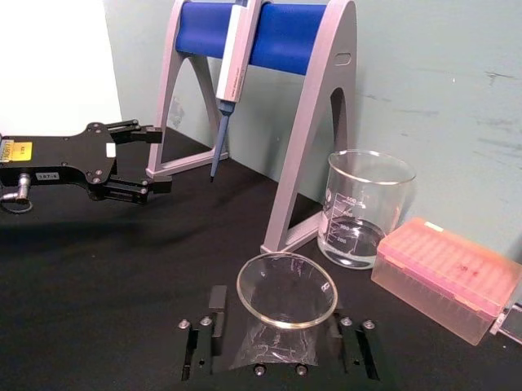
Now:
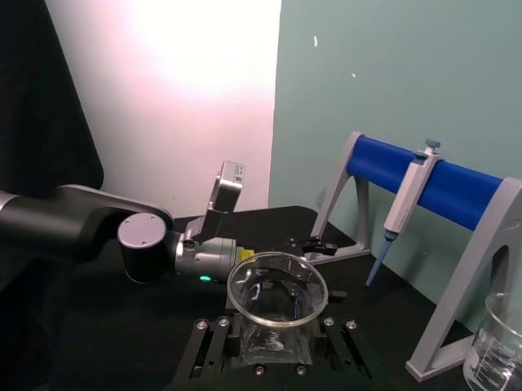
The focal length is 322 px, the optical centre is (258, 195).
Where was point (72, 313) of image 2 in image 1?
out of view
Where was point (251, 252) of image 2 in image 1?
[27, 146]
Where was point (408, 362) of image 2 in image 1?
[262, 246]
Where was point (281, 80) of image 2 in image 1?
out of view
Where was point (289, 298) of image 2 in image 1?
moved
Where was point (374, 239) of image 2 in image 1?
[230, 140]
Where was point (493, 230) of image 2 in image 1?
[323, 66]
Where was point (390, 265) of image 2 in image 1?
[249, 164]
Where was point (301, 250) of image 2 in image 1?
[111, 139]
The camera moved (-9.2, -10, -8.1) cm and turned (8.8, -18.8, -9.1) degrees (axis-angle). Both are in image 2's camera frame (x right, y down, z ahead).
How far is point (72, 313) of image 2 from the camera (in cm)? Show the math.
In image 1: out of view, so can't triangulate
Depth by eye: about 49.4 cm
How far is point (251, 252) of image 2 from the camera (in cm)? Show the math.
In image 1: (27, 146)
Lens distortion: small
Without the rotation = (27, 146) rotated by (-8.8, 18.8, 9.1) degrees = (167, 177)
Shift in x = 167 - 251 = -84 px
Pixels from centre = 167 - 258 = -91 px
Depth = (focal length * move right - pixels from centre * move ahead) / shift = (322 * (-9.2) - (-91) * (-8.1)) / (-84) = (-2962.4 - 737.1) / (-84) = -3699.5 / (-84) = 44.0 cm
